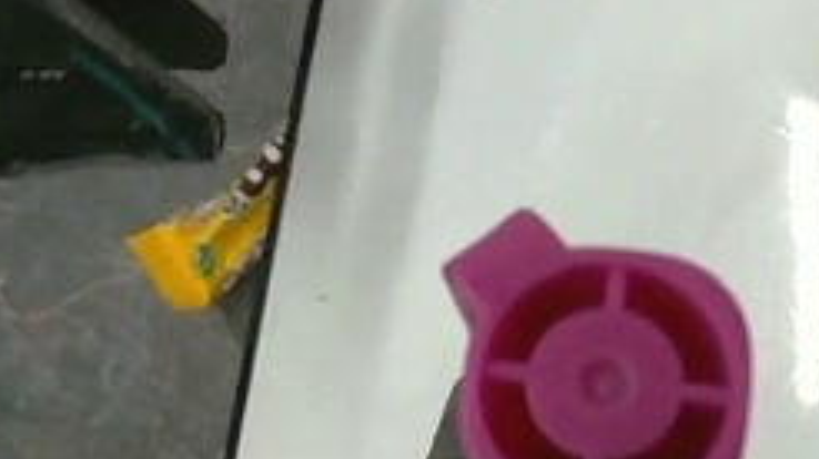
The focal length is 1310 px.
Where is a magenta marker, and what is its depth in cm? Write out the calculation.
Location: (604, 400)
Opposite edges: (471, 351), (746, 404)
Apparent size = √((746 − 471)² + (404 − 351)²) = 280 px
Real size ≈ 1.7 cm
Depth = focal length × real size / apparent size = 1310 × 1.7 / 280 = 8.0 cm
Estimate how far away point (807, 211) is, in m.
0.27
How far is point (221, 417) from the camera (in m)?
0.53
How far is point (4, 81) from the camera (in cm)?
30.5
